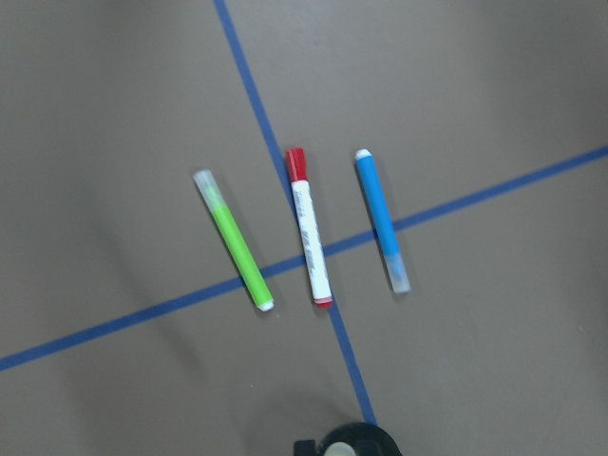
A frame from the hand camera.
[INFO] real distance the point at <376, 169> to the point at <590, 189>: 22.2 cm.
[INFO] depth reading for the point at <375, 304>: 40.9 cm.
[INFO] lens-to-point at <376, 169> distance: 41.9 cm.
[INFO] line length the point at <478, 375> to the point at <375, 304>: 11.9 cm.
[INFO] Euclidean distance the point at <30, 230> to the point at <158, 184>: 11.3 cm.
[INFO] the point at <198, 172> depth: 40.0 cm.
[INFO] range to the point at <590, 189>: 44.3 cm.
[INFO] camera-to-point at <158, 184> distance: 39.4 cm.
